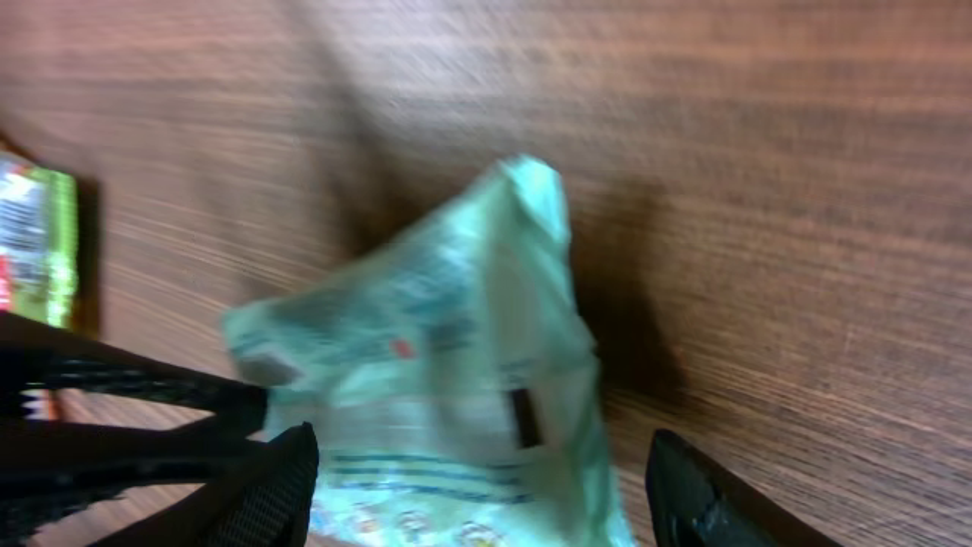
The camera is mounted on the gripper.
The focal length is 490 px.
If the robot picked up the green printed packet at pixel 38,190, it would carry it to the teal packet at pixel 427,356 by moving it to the right in the frame.
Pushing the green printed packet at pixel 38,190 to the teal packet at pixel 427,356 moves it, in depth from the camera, closer
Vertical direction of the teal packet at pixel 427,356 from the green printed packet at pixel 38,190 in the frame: down
